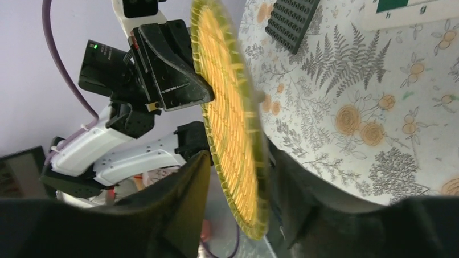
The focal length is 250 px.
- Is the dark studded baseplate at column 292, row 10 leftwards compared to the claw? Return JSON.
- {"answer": false}
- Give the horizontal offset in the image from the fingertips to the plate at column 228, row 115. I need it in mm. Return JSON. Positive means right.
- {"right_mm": -13}
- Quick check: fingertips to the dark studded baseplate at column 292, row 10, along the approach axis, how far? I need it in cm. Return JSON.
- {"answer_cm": 35.2}
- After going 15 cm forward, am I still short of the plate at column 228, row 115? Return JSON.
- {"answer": false}
